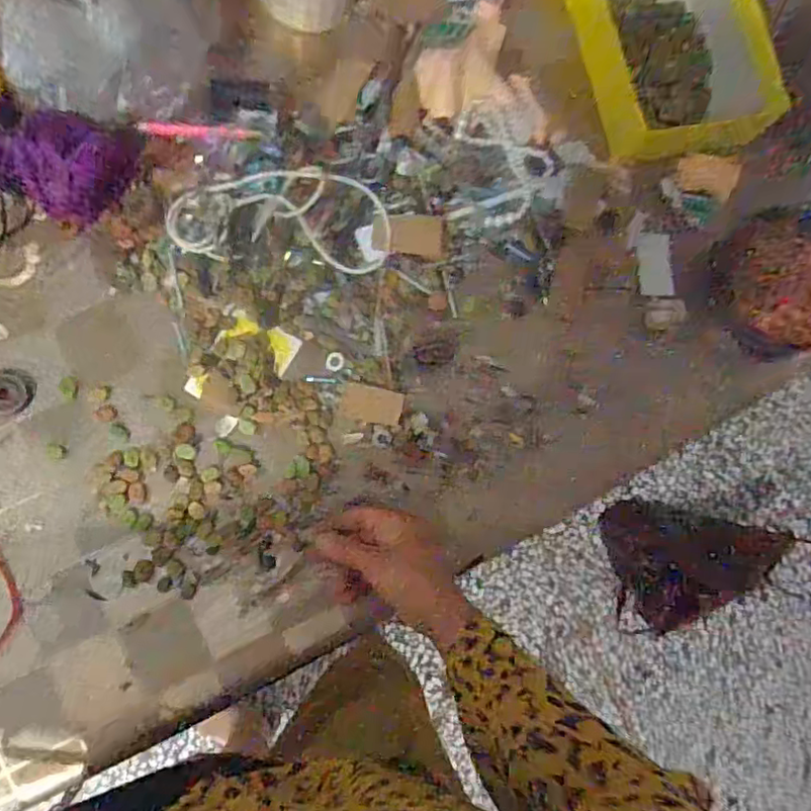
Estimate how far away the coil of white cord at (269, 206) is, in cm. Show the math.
Endpoints: (169, 205), (392, 229)
True size ≈ 18.5 cm
Size in pixels = √((392 − 169)² + (229 − 205)²) = 224 px
Focal length ≈ 620 px
Distance from the camera = focal length × true size / size in pixels = 620 × 18.5 / 224 = 51.2 cm
